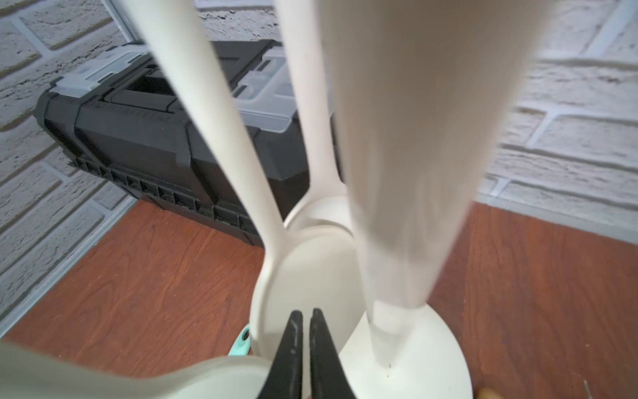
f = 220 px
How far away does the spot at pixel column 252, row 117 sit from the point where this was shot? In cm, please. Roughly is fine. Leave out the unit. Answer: 18
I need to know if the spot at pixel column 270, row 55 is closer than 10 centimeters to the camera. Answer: no
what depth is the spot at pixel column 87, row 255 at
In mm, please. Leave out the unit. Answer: 353
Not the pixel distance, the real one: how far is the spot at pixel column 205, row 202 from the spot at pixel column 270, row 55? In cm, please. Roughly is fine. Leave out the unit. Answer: 16
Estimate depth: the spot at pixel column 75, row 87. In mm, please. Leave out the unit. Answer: 286
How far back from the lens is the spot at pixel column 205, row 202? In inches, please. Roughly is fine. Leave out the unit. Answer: 9
